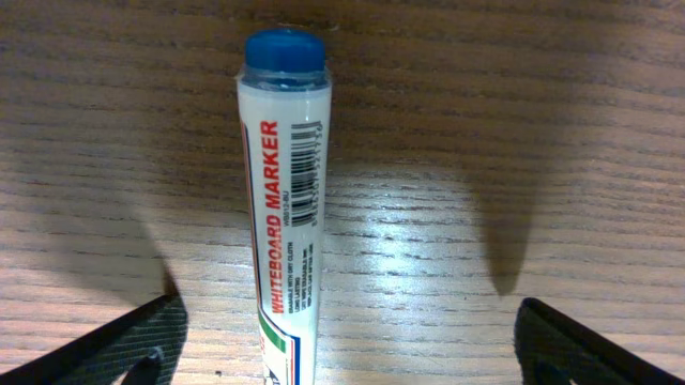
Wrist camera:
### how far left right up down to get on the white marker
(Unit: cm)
0.8 cm to the left, 6.4 cm up

